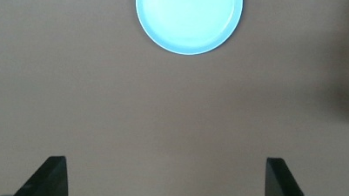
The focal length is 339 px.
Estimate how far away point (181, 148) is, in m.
0.641
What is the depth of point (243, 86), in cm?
61.9
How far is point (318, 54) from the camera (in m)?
0.604
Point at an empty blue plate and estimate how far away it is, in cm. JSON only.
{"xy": [189, 0], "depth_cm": 59.5}
